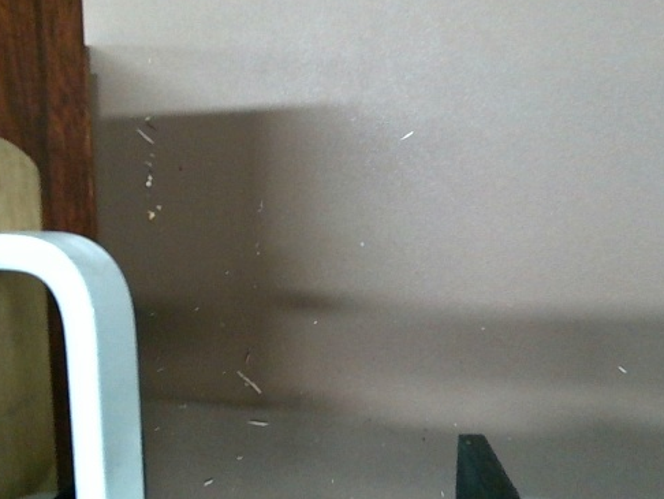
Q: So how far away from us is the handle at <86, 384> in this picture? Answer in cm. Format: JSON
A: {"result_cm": 10.7}
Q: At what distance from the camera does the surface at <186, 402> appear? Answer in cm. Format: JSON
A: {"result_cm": 30.4}
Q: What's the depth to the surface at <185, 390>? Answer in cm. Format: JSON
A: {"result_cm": 30.3}
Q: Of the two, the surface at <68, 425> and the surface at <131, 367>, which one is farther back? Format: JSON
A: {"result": "surface at <68, 425>"}
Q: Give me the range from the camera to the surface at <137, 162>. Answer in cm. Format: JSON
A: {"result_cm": 30.2}
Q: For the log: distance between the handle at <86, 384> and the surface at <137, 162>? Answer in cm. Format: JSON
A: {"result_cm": 21.9}
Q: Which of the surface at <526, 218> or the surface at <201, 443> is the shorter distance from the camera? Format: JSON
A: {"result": "surface at <526, 218>"}
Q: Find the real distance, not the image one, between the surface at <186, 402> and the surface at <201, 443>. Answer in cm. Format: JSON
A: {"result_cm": 2.5}
